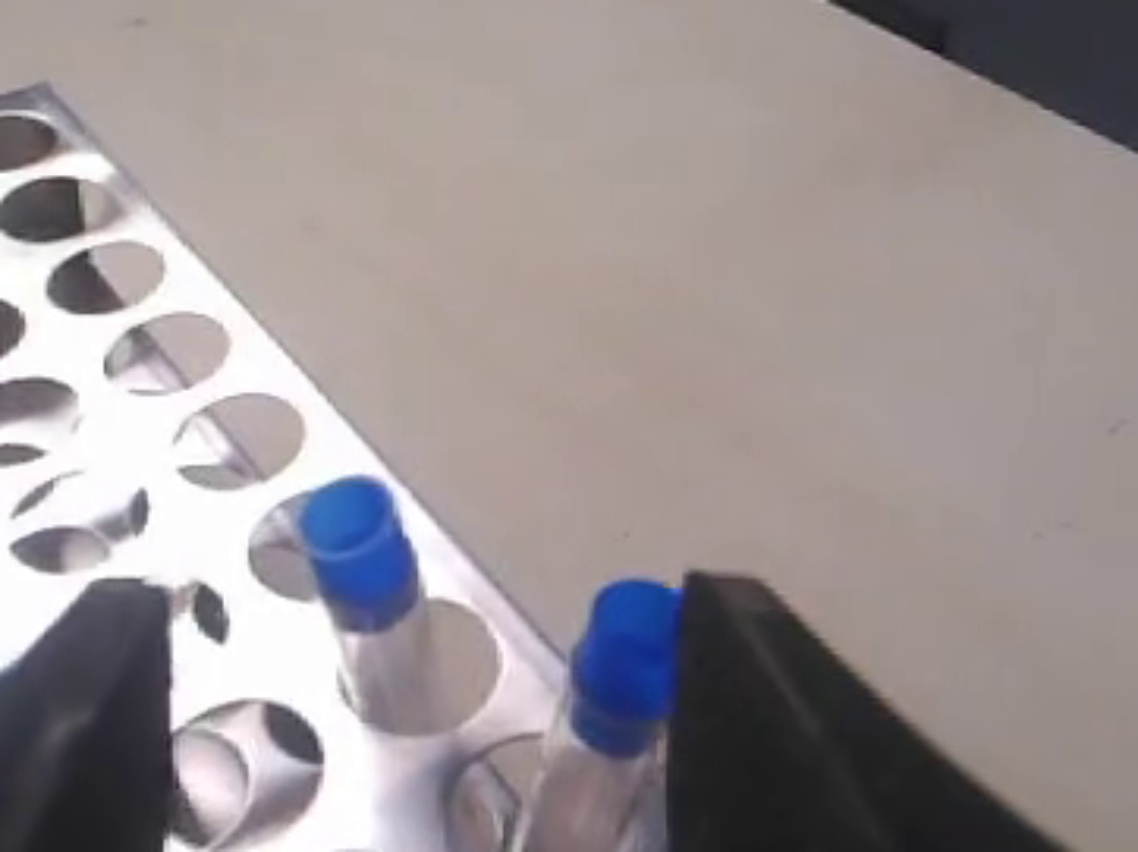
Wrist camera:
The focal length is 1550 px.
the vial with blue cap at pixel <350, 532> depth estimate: 6.6 inches
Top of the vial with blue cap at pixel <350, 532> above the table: 4.8 inches
